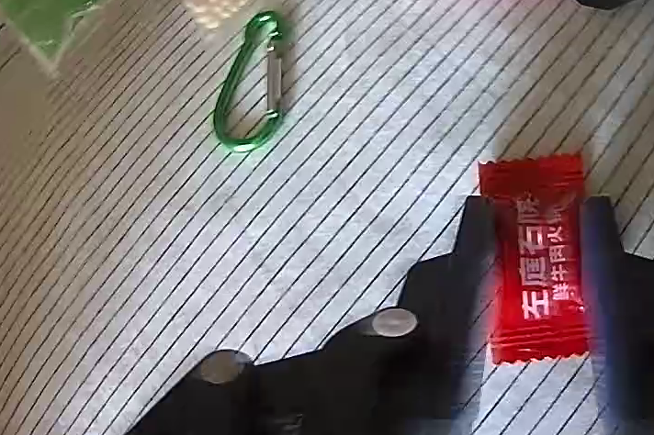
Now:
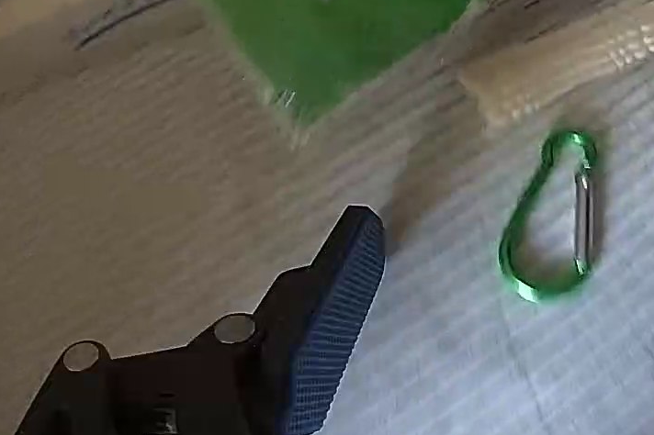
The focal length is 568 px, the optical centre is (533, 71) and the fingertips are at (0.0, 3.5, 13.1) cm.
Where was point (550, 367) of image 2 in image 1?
[256, 205]
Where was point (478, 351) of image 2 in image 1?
[203, 205]
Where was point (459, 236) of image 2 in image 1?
[186, 120]
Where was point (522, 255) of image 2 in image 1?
[231, 121]
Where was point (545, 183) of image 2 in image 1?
[247, 60]
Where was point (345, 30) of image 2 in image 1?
out of view
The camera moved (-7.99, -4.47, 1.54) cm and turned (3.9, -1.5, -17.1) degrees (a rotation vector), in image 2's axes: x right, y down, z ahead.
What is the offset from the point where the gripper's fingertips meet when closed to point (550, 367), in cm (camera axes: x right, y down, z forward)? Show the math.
Match in image 1: (256, 205)
Lens distortion: too large to triangulate
Depth ≈ 11.4 cm
Right of the camera ≈ 0.4 cm
Down from the camera ≈ 6.6 cm
Offset = (right, down, depth) − fingertips = (0.4, 6.6, 11.4) − (0.0, 3.5, 13.1) = (0.4, 3.1, -1.7) cm
Between the fingers? no
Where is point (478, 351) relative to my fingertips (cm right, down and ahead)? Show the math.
Match in image 1: (203, 205)
Lens distortion: too large to triangulate
Depth ≈ 11.4 cm
Right of the camera ≈ -1.2 cm
Down from the camera ≈ 6.2 cm
Offset = (right, down, depth) − fingertips = (-1.2, 6.2, 11.4) − (0.0, 3.5, 13.1) = (-1.2, 2.7, -1.7) cm
Between the fingers? no
